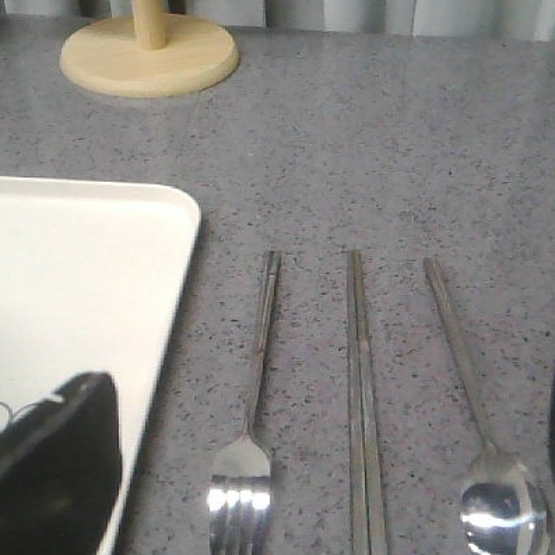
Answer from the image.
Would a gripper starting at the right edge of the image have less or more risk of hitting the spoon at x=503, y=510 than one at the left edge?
More.
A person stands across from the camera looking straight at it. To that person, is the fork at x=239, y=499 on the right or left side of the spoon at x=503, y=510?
Right.
